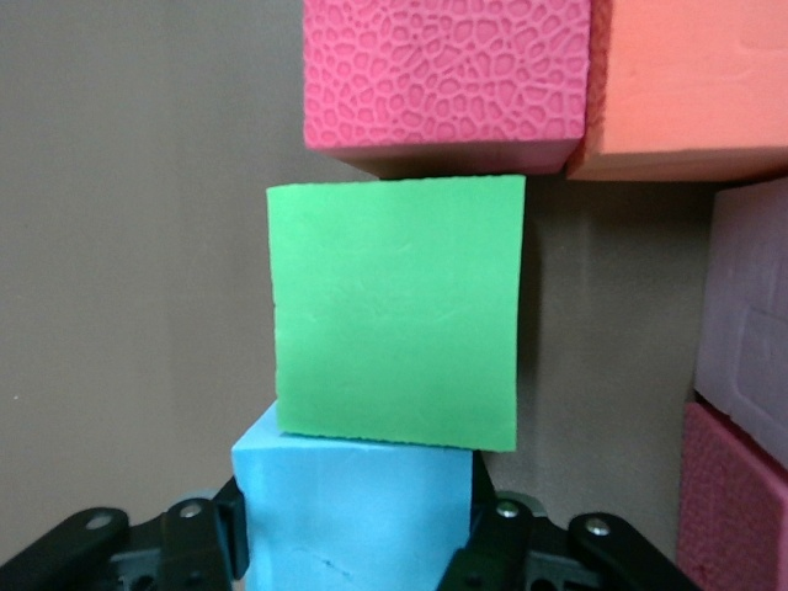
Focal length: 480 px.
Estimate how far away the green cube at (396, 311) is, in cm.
11.1
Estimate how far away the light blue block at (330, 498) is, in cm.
11.8
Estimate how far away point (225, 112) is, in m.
0.17
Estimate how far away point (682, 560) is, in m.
0.15
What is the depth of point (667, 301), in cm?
14.9
